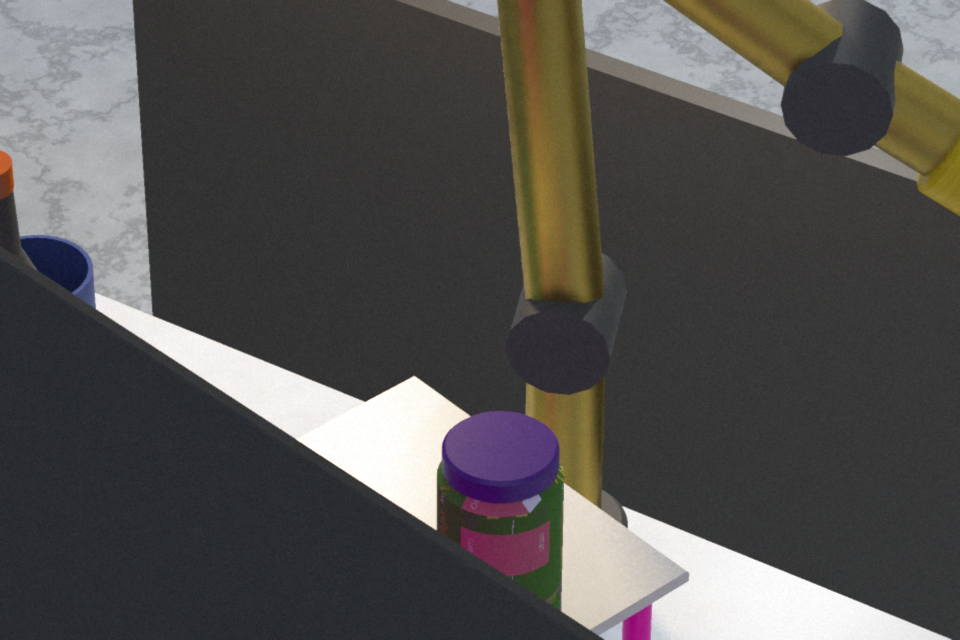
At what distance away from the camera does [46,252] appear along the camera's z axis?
2.434 meters

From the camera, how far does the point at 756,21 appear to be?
2.046 meters

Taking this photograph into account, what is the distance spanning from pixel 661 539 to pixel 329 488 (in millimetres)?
650

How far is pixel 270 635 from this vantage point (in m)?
1.826

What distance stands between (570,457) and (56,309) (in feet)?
1.637

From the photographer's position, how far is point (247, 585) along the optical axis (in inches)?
71.68

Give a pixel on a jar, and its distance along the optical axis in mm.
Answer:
[505,497], 1876 mm

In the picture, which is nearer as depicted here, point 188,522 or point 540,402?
point 188,522

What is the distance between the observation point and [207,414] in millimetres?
1776

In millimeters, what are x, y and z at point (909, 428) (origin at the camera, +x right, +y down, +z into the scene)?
(303, 76, 2603)

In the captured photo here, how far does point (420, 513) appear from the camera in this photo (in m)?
2.063

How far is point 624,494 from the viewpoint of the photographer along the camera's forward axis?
2.799m

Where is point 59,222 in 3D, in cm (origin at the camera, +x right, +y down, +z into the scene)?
(-45.2, -10.5, 397.4)

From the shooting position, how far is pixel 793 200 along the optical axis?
255.2 cm

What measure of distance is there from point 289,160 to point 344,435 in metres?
0.721

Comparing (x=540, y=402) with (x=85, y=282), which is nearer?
(x=540, y=402)

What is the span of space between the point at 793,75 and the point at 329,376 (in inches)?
36.45
